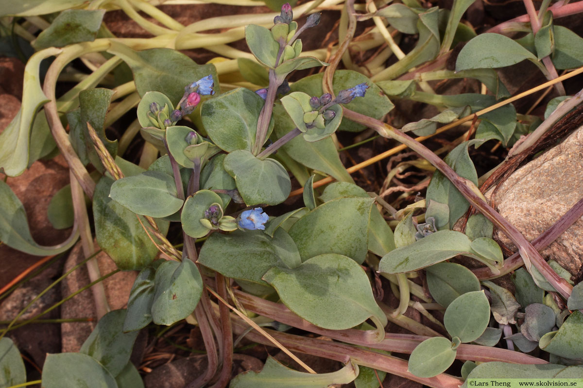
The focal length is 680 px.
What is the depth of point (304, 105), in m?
0.183
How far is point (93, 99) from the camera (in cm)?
20.8
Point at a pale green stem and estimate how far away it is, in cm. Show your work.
Position in the image: (53, 112)
Edge pixels: (67, 46), (90, 197)
Apparent size = sqrt((90 - 67)**2 + (197 - 46)**2) = 153 px
Physical size ~ 5.1 cm
Distance = focal length * physical size / apparent size = 680 * 5.1 / 153 = 22.7 cm
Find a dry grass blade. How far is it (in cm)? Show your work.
Position in the image: (262, 332)
Edge pixels: (206, 288), (315, 373)
Apparent size = sqrt((315 - 206)**2 + (373 - 288)**2) = 138 px
Physical size ~ 4.0 cm
Distance = focal length * physical size / apparent size = 680 * 4.0 / 138 = 19.7 cm
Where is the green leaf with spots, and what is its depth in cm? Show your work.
Position in the image: (327, 291)
Edge pixels: (265, 273), (382, 310)
Apparent size = sqrt((382 - 265)**2 + (310 - 273)**2) = 123 px
Physical size ~ 3.4 cm
Distance = focal length * physical size / apparent size = 680 * 3.4 / 123 = 18.8 cm
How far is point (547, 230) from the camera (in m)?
0.192
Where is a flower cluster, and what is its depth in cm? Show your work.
Position in the image: (195, 95)
Edge pixels: (177, 114), (212, 76)
Apparent size = sqrt((212 - 177)**2 + (114 - 76)**2) = 52 px
Physical size ~ 1.4 cm
Distance = focal length * physical size / apparent size = 680 * 1.4 / 52 = 18.3 cm
